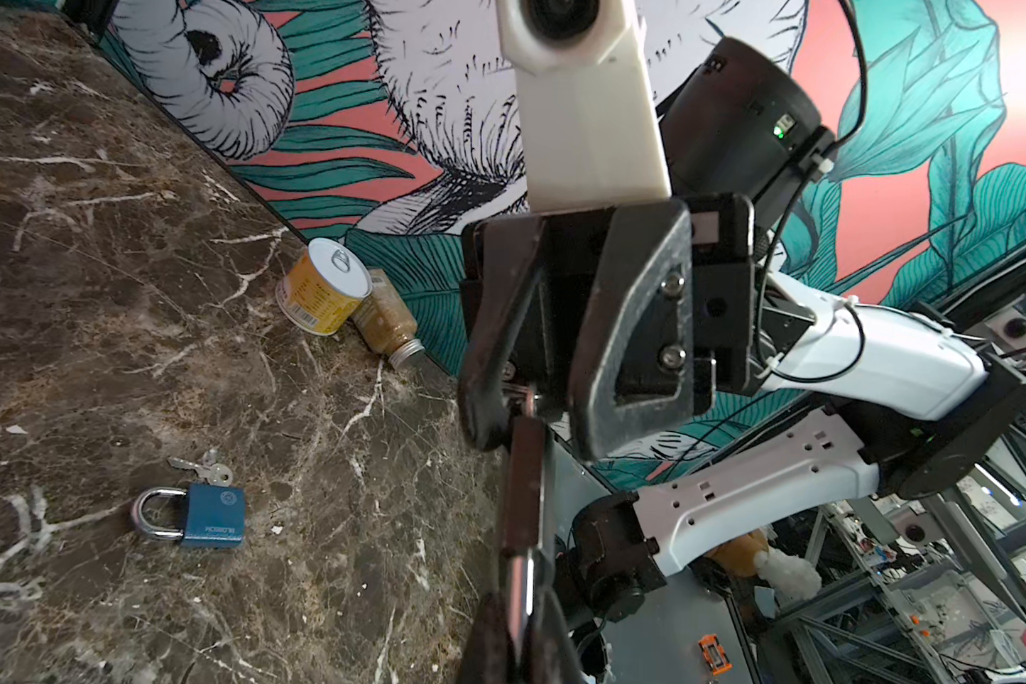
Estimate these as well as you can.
Which vertical edge of the picture, left or right, is nearest to the blue padlock?
(a) right (b) left
=> (b) left
If the left and right halves of the photo were swapped, would the blue padlock end up in the right half?
(a) yes (b) no
=> (a) yes
